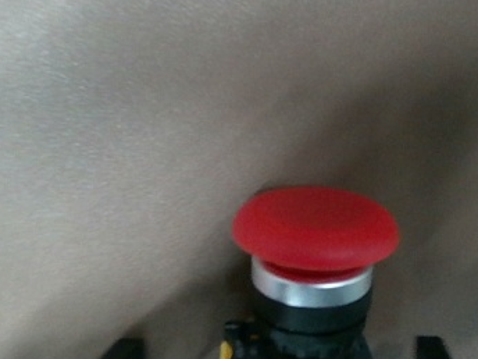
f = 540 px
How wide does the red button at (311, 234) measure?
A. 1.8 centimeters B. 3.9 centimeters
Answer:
B.
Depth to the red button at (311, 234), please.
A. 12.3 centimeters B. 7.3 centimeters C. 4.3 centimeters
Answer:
A.
